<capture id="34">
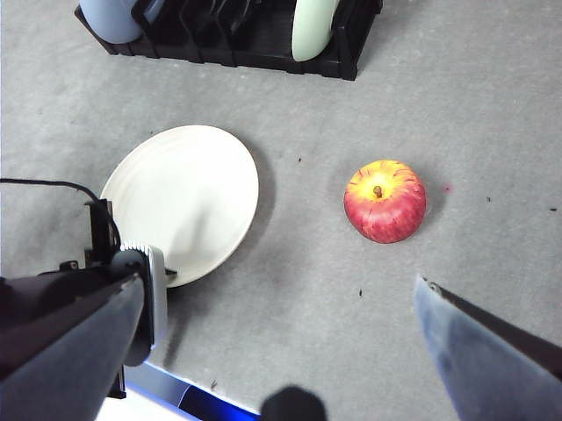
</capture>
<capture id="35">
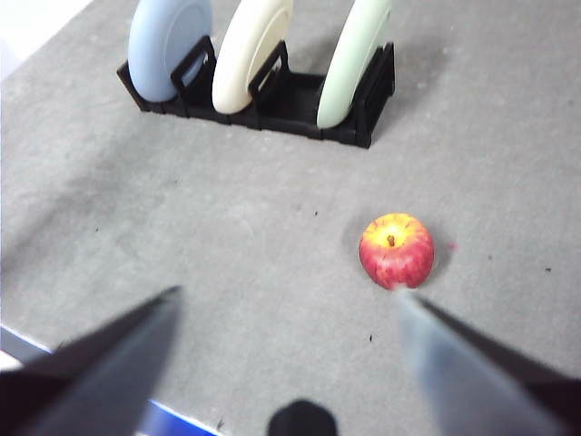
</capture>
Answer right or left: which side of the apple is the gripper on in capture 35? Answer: Left
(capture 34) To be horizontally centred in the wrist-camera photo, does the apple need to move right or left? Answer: Left
